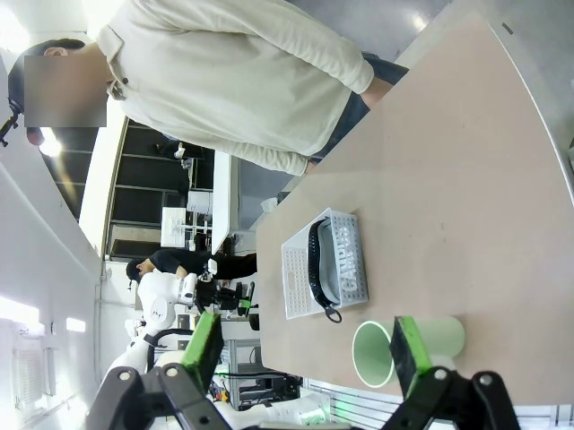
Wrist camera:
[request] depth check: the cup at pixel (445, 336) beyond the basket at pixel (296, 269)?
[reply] No
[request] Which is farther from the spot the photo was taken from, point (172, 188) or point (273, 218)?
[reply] point (172, 188)
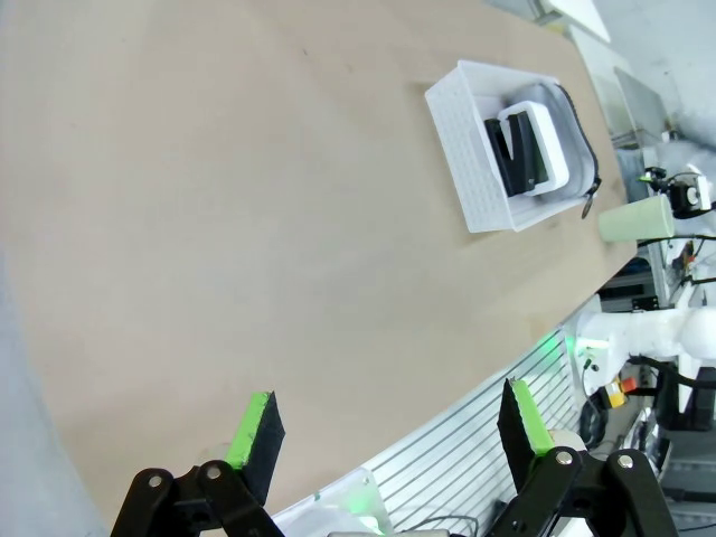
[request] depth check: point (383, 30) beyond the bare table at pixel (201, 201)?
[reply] Yes
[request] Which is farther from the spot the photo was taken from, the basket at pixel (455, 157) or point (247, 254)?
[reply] basket at pixel (455, 157)
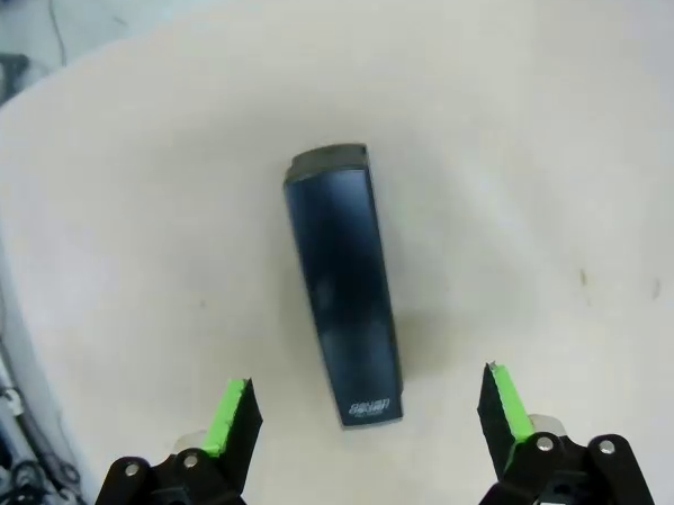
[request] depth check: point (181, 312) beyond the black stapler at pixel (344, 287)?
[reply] Yes
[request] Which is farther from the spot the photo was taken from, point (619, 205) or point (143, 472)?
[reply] point (619, 205)
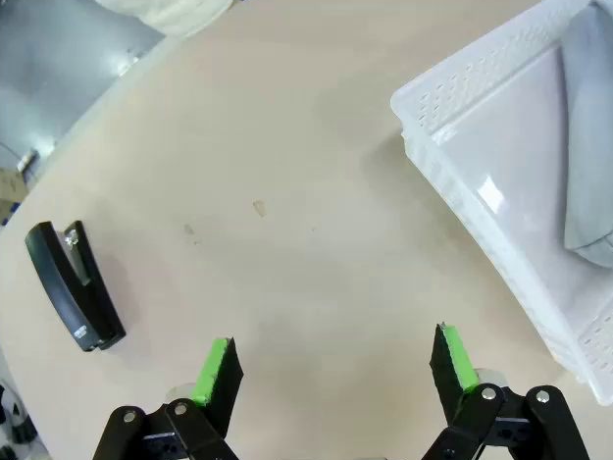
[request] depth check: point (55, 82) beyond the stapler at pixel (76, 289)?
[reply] Yes
